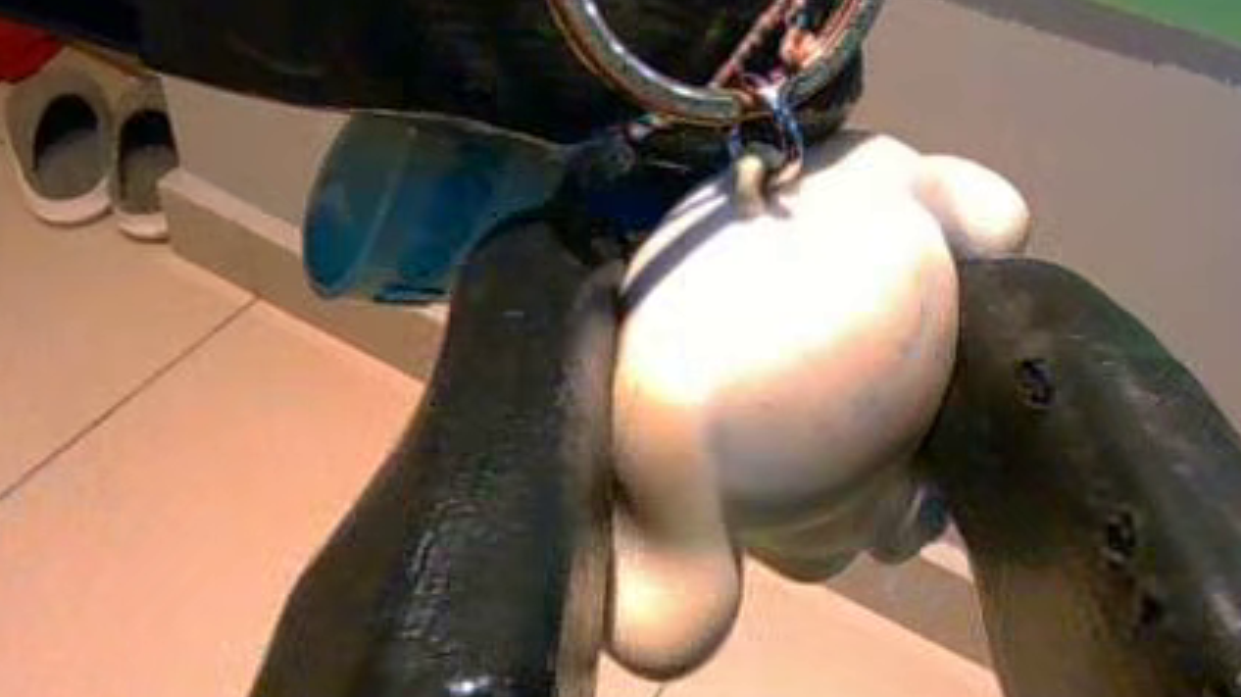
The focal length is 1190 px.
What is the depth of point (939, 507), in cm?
9.2
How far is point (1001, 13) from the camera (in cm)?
64.6
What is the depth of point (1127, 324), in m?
0.080
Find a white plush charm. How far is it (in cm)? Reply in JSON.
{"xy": [792, 313], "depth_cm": 8.4}
